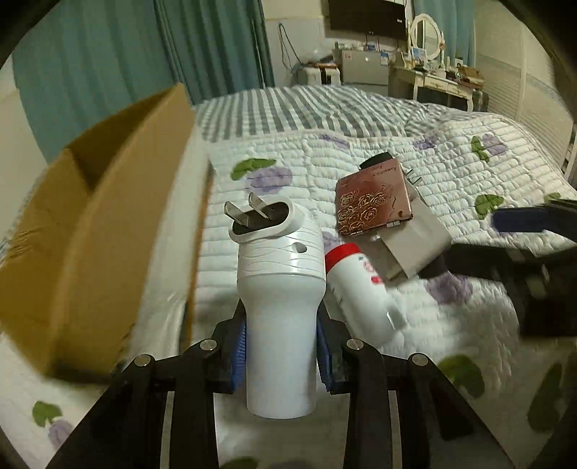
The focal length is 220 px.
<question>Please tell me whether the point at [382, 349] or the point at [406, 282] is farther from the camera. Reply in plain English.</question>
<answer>Comparing the point at [406, 282] and the point at [382, 349], the more distant object is the point at [406, 282].</answer>
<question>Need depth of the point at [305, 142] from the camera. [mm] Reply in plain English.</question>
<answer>In this image, the depth of the point at [305, 142] is roughly 242mm.</answer>
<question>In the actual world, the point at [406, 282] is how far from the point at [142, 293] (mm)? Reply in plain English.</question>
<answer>The 3D distance between the point at [406, 282] and the point at [142, 293] comes to 188mm.</answer>
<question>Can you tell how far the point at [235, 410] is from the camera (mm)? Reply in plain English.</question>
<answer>Relative to the camera, the point at [235, 410] sits at a depth of 114mm.</answer>
